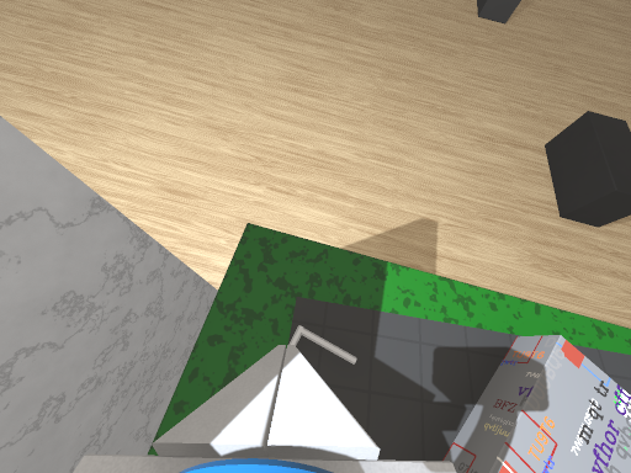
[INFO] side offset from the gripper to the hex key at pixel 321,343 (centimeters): right: 1.6
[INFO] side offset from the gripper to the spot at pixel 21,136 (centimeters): left: 25.8
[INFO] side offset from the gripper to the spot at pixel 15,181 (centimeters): left: 26.9
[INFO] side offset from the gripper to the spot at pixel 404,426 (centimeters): right: 8.1
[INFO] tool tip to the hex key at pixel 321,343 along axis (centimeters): 6.2
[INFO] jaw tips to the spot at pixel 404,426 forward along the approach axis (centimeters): 2.4
